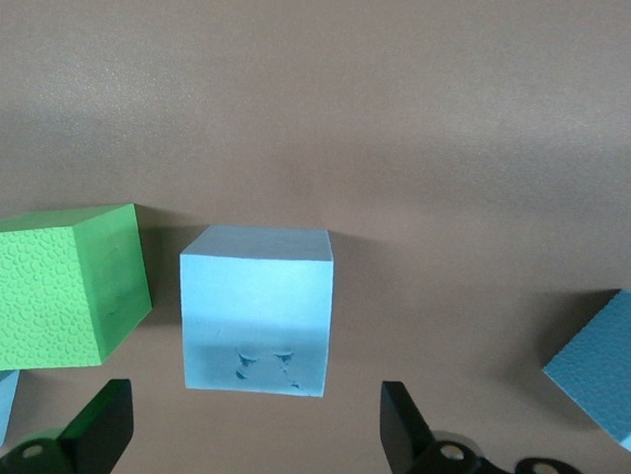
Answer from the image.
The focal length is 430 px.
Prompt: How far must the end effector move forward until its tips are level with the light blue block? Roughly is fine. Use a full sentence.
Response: The approach-axis offset between the TCP and the light blue block is 1 centimetre.

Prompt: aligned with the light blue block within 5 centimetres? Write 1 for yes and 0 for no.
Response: 1

